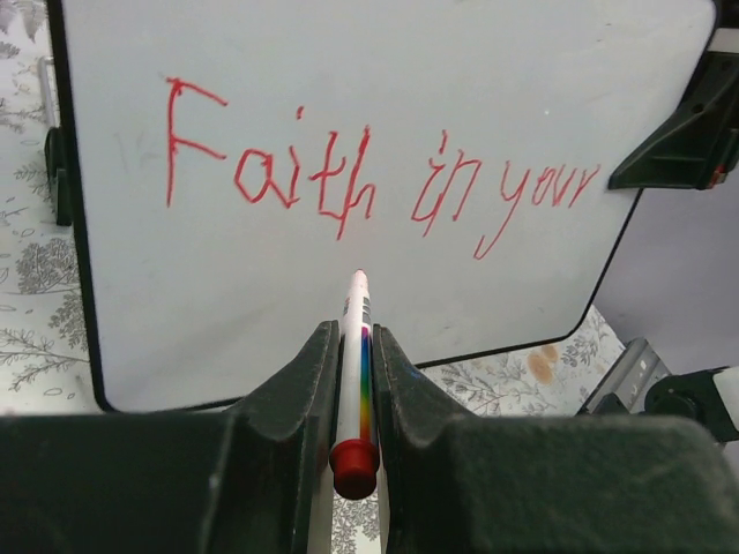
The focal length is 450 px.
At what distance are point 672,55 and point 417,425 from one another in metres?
0.381

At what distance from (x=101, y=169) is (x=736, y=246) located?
742 mm

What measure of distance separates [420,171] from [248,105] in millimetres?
110

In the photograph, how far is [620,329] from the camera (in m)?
0.739

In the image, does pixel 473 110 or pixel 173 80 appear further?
pixel 473 110

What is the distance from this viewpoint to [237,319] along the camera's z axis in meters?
0.267

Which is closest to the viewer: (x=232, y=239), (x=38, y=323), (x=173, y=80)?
(x=173, y=80)

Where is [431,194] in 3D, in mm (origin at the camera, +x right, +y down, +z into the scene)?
(45, -55, 287)

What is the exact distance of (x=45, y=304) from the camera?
278 millimetres

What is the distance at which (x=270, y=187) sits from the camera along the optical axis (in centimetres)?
23.8

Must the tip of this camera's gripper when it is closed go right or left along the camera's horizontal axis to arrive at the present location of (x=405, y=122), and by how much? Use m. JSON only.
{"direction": "right", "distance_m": 0.027}

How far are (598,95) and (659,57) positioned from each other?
56 millimetres

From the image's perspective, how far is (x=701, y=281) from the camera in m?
0.641

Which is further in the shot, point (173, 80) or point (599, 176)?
point (599, 176)

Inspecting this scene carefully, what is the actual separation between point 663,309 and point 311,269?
0.645 m

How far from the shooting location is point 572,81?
294mm

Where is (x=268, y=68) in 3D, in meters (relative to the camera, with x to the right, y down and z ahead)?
(-0.043, -0.099, 0.210)

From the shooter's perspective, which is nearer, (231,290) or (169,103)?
(169,103)

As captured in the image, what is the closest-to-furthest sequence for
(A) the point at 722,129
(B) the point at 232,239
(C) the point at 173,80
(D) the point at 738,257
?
(C) the point at 173,80
(B) the point at 232,239
(A) the point at 722,129
(D) the point at 738,257

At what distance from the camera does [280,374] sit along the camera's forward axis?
99 mm

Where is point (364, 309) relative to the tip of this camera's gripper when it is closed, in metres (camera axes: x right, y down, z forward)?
(0.003, -0.008, 0.013)

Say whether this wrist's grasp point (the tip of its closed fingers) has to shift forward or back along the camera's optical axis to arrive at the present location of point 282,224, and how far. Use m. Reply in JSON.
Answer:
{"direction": "forward", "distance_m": 0.103}

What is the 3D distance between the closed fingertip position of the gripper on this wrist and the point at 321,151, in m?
0.128

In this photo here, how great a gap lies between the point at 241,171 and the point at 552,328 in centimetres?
33.1

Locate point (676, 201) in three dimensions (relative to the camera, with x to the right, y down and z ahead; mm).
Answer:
(445, -113, 631)

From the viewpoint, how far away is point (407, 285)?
1.031 feet

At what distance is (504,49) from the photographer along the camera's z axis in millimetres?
260
